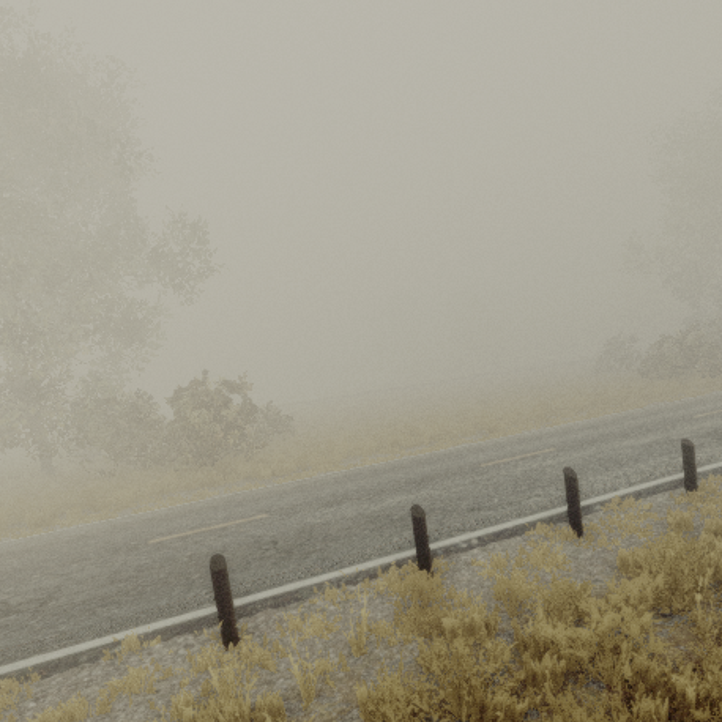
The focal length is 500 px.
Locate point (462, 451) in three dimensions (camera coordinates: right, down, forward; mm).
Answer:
(3004, 2716, 14383)

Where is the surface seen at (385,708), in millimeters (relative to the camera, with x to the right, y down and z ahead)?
(186, 2600, 3490)

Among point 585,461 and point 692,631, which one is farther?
point 585,461

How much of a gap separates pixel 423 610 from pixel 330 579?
1.87 metres

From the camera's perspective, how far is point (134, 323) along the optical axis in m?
23.2

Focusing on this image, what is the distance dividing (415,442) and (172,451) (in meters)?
9.46

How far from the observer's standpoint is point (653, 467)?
981 centimetres

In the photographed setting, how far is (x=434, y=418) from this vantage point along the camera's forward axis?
874 inches

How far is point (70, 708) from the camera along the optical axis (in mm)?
4651

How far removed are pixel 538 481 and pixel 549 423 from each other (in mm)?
9782

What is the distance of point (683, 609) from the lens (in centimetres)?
492

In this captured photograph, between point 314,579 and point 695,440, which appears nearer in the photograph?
point 314,579

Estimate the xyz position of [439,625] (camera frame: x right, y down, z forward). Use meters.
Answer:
(0.85, 2.86, 5.11)

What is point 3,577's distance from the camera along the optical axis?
855 cm

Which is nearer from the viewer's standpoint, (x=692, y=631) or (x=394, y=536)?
(x=692, y=631)

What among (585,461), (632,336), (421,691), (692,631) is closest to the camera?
(421,691)

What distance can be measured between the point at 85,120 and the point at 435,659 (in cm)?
2263

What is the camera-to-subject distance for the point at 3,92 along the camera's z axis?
1847 centimetres

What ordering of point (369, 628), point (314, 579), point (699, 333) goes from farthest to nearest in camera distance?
point (699, 333)
point (314, 579)
point (369, 628)

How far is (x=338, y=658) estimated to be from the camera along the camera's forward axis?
5.00 metres

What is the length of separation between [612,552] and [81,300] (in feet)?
64.3
